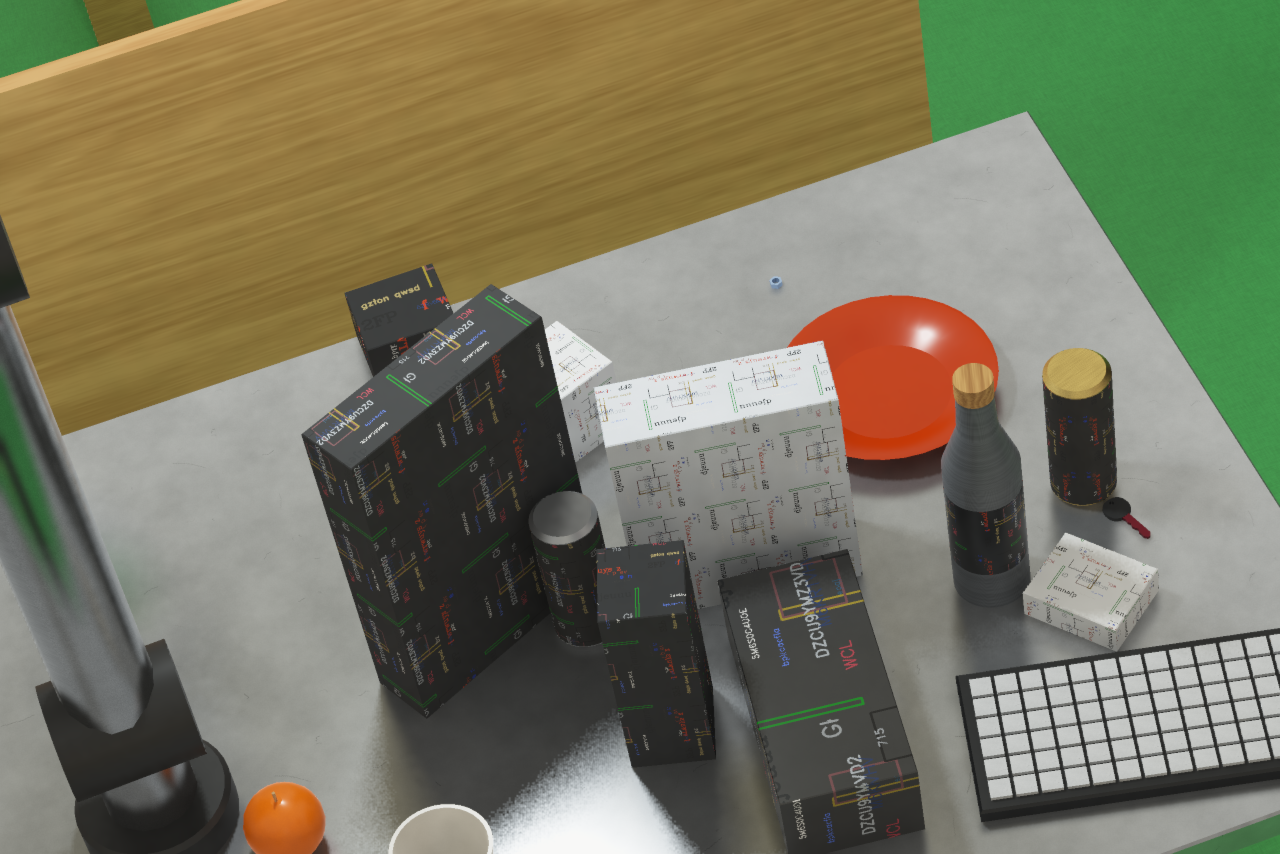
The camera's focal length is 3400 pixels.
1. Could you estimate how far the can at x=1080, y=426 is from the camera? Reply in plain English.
The camera is separated from the can at x=1080, y=426 by 2.61 m.
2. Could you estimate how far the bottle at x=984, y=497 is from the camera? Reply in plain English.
The camera is separated from the bottle at x=984, y=497 by 2.54 m.
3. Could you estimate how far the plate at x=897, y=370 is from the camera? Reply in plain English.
The camera is separated from the plate at x=897, y=370 by 2.81 m.
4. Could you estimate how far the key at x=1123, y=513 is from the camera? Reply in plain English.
The camera is separated from the key at x=1123, y=513 by 2.67 m.
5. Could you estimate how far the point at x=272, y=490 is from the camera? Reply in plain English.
The camera is separated from the point at x=272, y=490 by 2.82 m.
